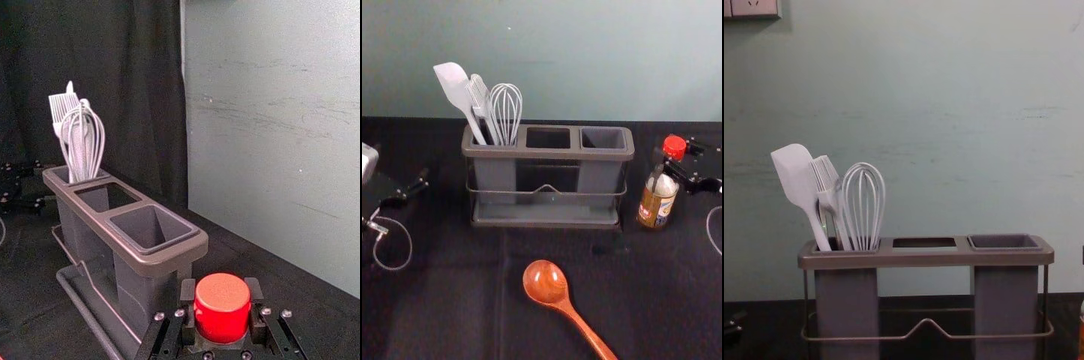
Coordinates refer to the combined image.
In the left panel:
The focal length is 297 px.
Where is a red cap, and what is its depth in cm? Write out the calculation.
Location: (222, 306)
Edges: (194, 308), (251, 308)
Size in the image = 251 - 194 = 57 px
Actual size ≈ 2.7 cm
Depth = focal length * actual size / size in the image = 297 * 2.7 / 57 = 14.1 cm
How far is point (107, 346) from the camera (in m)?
0.296
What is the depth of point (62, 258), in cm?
45.1
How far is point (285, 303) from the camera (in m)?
0.378
